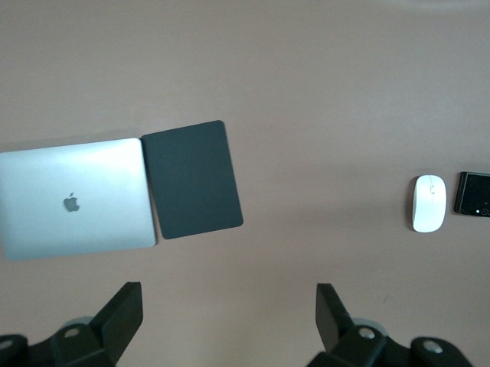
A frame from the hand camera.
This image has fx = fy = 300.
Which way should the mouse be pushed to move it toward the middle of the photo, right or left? left
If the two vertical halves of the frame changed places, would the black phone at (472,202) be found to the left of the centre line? yes
